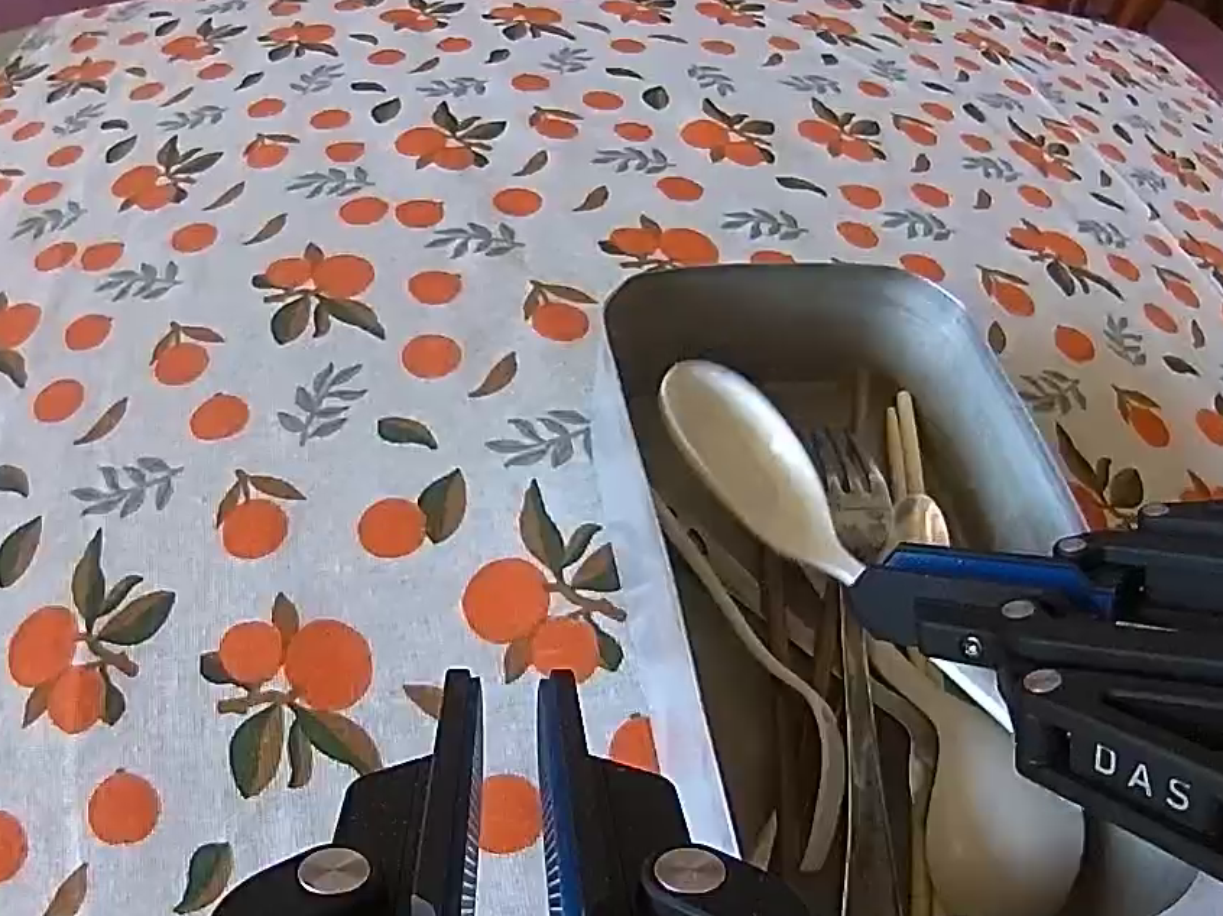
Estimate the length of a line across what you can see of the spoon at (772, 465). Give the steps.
True size ≈ 2.7 cm
Edges: (724, 505), (802, 442)
Size in pixels = √((802 - 724)² + (505 - 442)²) = 100 px
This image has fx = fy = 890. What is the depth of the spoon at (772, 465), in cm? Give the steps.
Depth = focal length × true size / size in pixels = 890 × 2.7 / 100 = 24.0 cm
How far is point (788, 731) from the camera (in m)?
0.225
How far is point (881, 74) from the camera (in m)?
0.480
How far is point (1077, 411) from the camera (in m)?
0.305
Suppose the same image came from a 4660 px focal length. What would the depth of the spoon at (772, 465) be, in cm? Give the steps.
Depth = focal length × true size / size in pixels = 4660 × 2.7 / 100 = 125.8 cm
